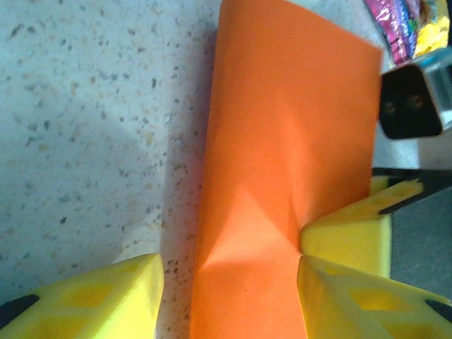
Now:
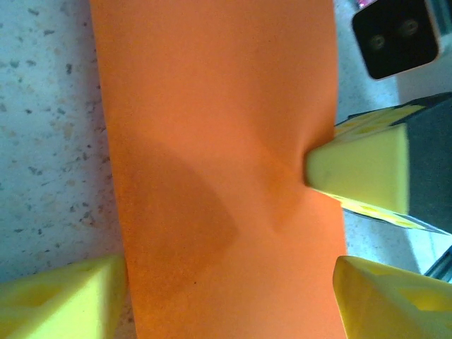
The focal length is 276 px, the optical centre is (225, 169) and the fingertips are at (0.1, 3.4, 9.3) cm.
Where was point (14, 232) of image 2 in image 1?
[104, 227]
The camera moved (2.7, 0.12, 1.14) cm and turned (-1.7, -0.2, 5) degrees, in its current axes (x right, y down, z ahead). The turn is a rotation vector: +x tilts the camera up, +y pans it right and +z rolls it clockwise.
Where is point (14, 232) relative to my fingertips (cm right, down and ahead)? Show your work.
Same point in image 1: (104, 227)
Lens distortion: small
Without the rotation = (104, 227) rotated by (1.7, 0.2, -5) degrees = (111, 229)
Shift in x = 111 - 14 = 97 px
Pixels from centre = 111 - 225 = -114 px
Depth = (focal length * move right - pixels from centre * move ahead) / shift = (276 * 2.7 - (-114) * 1.14) / 97 = (745.2 - (-129.96)) / 97 = 875.16 / 97 = 9.0 cm
Right of the camera = (x - centre x) * depth / focal length = (14 - 225) * 9.0 / 276 = -6.9 cm
Down from the camera = (y - centre y) * depth / focal length = (232 - 169) * 9.0 / 276 = 2.1 cm
From the fingertips = (right, down, depth) - fingertips = (-6.9, 2.1, 9.0) - (0.1, 3.4, 9.3) = (-7.0, -1.3, -0.3) cm
Between the fingers? no
